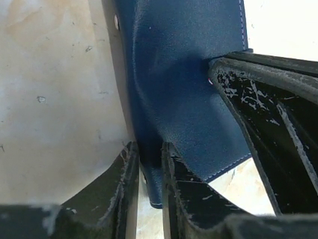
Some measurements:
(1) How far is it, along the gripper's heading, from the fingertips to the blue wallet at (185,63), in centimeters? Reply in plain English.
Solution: Along where the gripper points, the separation between its tips and the blue wallet at (185,63) is 2.9 centimeters.
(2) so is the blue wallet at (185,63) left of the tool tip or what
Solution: Nope.
